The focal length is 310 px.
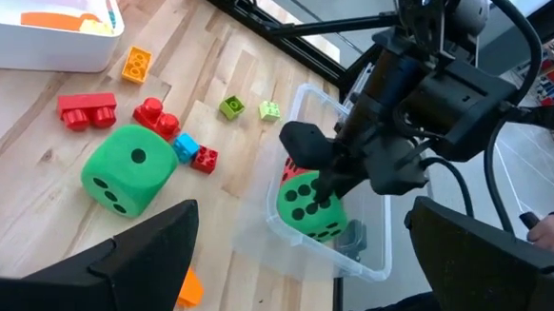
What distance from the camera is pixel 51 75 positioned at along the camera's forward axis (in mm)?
408

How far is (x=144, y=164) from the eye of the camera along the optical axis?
0.339 metres

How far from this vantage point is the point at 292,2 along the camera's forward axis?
9.118ft

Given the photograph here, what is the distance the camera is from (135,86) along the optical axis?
0.473m

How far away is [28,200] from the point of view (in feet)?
1.082

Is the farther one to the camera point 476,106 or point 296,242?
point 296,242

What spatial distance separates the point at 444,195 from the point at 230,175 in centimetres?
243.4

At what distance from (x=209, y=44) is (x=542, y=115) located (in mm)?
540

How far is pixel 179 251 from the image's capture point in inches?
3.54

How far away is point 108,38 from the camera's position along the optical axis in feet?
1.287

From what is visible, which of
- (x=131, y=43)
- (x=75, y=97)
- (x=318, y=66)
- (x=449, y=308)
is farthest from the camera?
(x=318, y=66)

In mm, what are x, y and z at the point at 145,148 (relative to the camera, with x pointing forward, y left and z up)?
(349, 150, 8)

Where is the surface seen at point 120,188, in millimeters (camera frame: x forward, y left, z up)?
(321, 165, -35)

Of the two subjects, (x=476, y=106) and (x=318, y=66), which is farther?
(x=318, y=66)

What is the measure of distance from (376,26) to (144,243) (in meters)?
0.716

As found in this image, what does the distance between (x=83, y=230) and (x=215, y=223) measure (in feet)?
0.535

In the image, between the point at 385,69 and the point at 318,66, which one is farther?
the point at 318,66

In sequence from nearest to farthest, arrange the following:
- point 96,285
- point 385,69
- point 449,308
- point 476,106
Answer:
1. point 96,285
2. point 449,308
3. point 476,106
4. point 385,69

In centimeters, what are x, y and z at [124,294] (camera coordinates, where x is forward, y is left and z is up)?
(6.4, 3.2, -2.9)

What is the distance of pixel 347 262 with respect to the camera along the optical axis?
34.6cm

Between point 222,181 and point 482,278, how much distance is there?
1.408ft

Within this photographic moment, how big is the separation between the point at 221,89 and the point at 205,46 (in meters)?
0.105

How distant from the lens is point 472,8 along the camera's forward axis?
0.281 m
